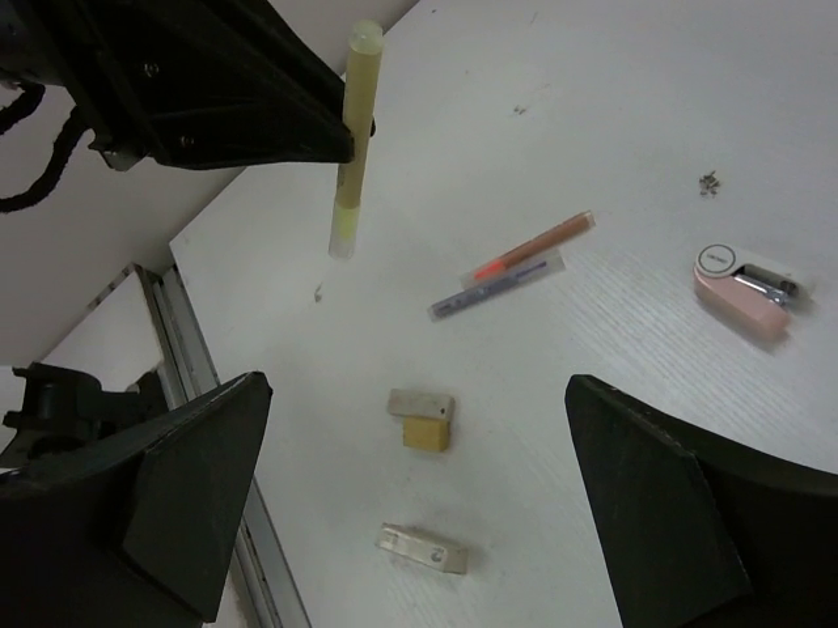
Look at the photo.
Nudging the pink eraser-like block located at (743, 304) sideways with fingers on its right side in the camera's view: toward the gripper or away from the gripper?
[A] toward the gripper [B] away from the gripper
A
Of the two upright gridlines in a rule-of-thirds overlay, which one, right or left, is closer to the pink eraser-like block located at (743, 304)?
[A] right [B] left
A
